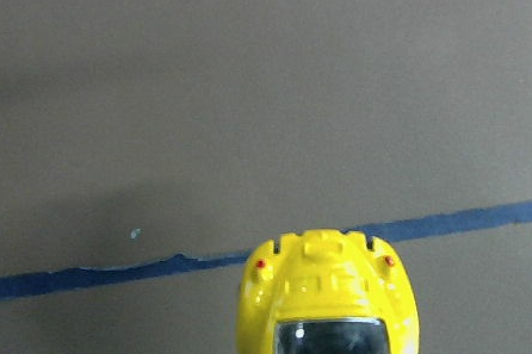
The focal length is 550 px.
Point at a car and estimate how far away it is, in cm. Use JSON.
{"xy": [327, 324], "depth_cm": 13.5}
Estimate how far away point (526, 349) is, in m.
0.263
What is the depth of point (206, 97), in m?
0.258
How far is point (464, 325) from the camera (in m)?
0.262
